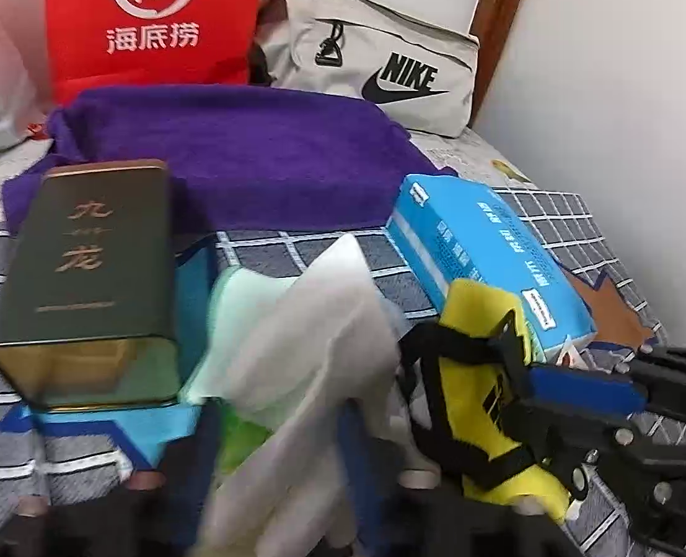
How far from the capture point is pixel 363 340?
4.69 inches

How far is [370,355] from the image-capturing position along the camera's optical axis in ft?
0.388

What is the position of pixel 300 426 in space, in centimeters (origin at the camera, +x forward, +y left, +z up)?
(10.5, 1.2, -4.3)

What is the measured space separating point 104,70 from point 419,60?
0.384 metres

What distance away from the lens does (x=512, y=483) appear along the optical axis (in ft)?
0.390

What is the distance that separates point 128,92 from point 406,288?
0.334m

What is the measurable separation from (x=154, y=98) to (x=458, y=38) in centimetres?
44.4

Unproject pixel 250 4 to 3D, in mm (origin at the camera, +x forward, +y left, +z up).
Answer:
(327, 84, 301)

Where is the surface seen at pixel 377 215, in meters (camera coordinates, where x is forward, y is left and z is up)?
(0.290, -0.027, 0.049)

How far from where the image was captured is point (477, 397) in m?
0.130

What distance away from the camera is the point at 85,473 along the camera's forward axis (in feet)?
0.397

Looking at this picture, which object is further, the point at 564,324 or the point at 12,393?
the point at 564,324

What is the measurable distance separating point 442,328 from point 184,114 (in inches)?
13.90

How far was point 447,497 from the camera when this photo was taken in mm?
73

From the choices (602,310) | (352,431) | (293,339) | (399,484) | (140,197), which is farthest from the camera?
(602,310)

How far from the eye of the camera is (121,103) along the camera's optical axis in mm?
315

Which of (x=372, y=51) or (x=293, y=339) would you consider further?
(x=372, y=51)

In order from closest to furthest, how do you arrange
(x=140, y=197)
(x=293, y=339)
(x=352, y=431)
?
(x=352, y=431) → (x=293, y=339) → (x=140, y=197)

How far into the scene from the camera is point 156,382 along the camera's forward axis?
0.143 meters

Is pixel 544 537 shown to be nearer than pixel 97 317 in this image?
Yes

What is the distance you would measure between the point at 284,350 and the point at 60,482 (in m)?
0.120

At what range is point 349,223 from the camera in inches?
11.19

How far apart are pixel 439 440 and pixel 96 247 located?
151 mm
